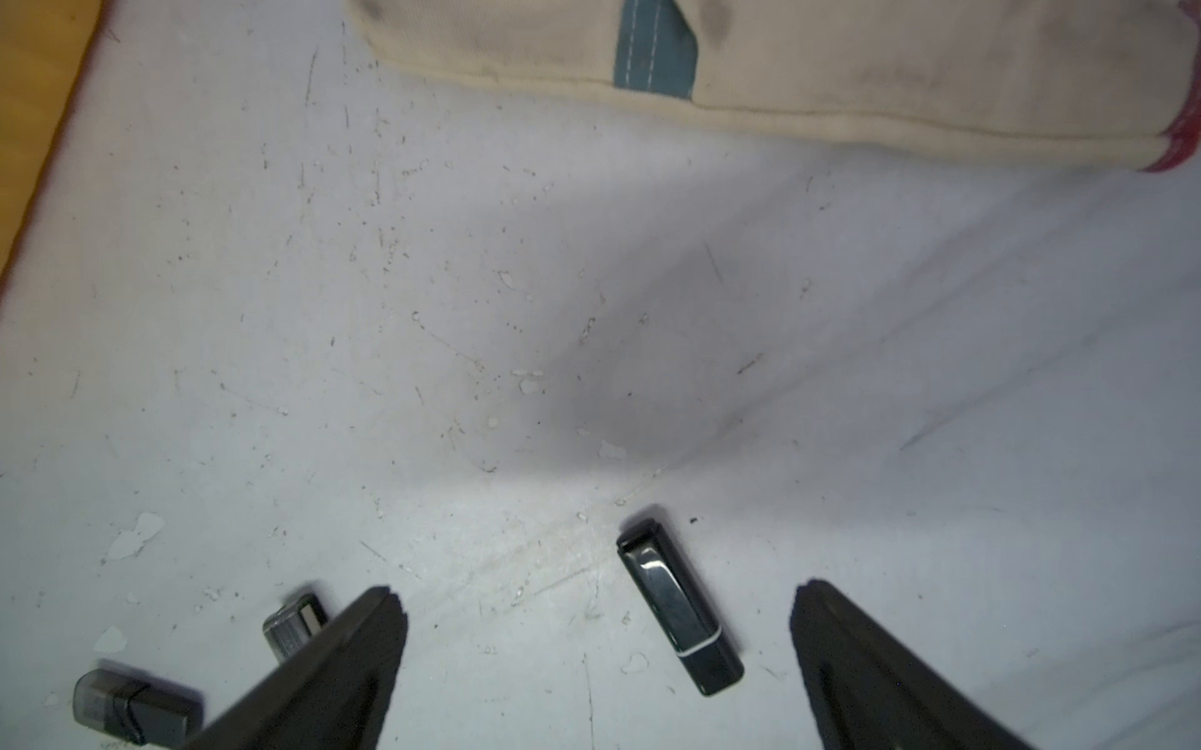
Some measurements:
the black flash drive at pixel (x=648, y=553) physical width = 1.6 cm.
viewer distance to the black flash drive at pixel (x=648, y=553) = 13.9 cm.
